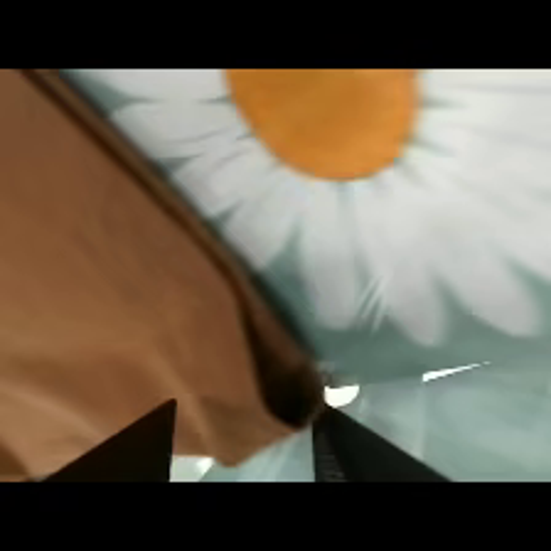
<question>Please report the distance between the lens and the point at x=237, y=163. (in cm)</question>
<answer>roughly 15 centimetres</answer>
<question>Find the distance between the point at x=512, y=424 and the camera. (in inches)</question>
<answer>roughly 6 inches</answer>
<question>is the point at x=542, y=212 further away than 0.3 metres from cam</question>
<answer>no</answer>
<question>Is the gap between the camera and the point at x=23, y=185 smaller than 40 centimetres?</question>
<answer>yes</answer>
